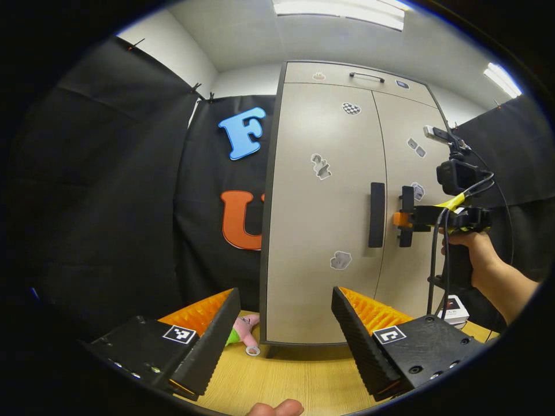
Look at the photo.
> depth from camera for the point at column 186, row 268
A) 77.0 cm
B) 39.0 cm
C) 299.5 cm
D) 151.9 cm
A) 77.0 cm
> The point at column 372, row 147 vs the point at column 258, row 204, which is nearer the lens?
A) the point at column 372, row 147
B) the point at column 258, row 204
A) the point at column 372, row 147
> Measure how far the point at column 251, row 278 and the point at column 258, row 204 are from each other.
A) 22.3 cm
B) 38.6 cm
B) 38.6 cm
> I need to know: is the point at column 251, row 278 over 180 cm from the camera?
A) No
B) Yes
A) No
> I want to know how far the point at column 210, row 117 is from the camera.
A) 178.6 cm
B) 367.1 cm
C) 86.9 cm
C) 86.9 cm
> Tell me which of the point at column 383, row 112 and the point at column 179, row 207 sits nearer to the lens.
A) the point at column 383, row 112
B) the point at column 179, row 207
A) the point at column 383, row 112
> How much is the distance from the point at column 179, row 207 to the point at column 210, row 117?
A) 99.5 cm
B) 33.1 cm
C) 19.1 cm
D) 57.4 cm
D) 57.4 cm
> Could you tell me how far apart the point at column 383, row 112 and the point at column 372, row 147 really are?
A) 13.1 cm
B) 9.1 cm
A) 13.1 cm
